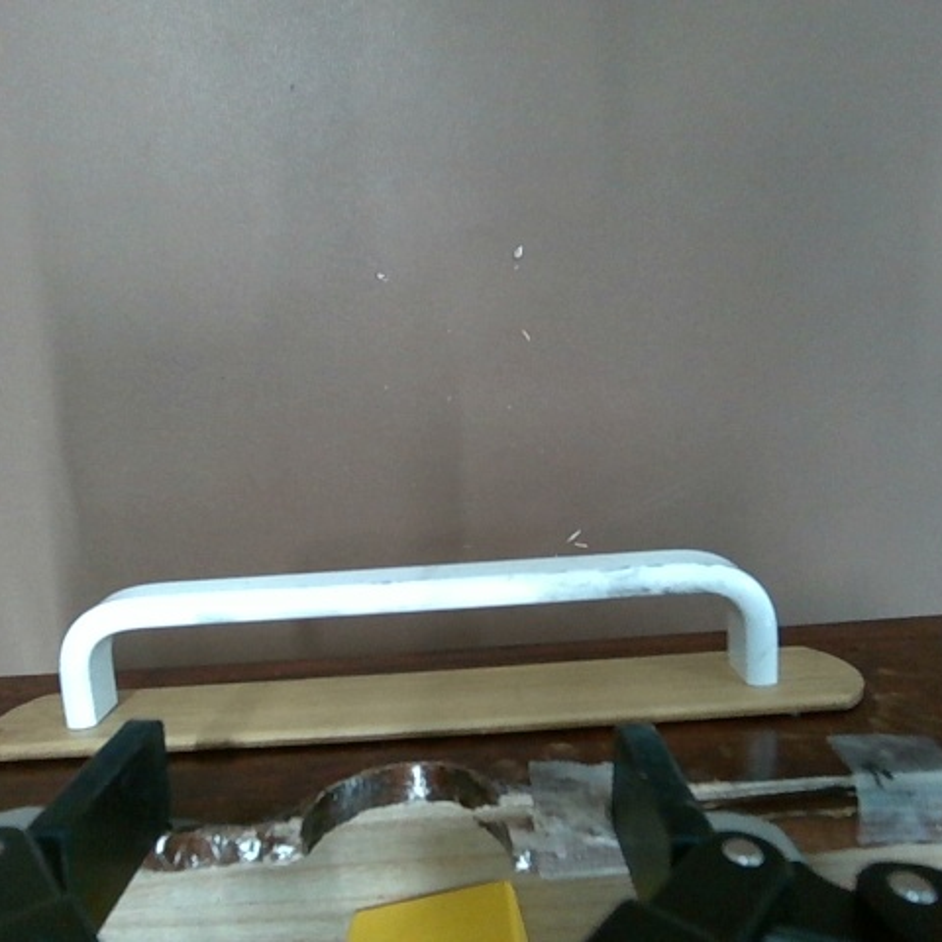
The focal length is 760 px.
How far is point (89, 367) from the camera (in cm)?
31.1
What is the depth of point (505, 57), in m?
0.283
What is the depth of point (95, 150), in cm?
29.1
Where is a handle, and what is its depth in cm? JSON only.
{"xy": [411, 595], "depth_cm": 20.3}
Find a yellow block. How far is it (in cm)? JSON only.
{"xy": [436, 915], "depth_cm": 17.3}
